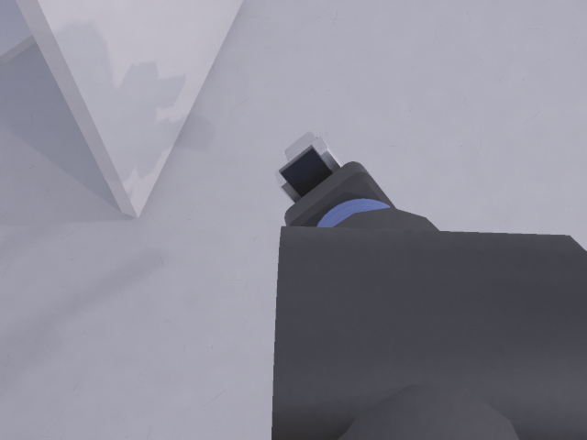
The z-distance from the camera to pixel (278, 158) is 64 cm.
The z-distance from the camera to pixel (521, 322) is 24 cm.
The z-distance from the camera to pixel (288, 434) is 24 cm.
